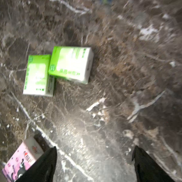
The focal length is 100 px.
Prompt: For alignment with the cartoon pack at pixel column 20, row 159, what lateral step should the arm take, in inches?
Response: It comes to 5.2 in left.

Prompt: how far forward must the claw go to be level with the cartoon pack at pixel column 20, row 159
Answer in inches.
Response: Approx. 2.0 in.

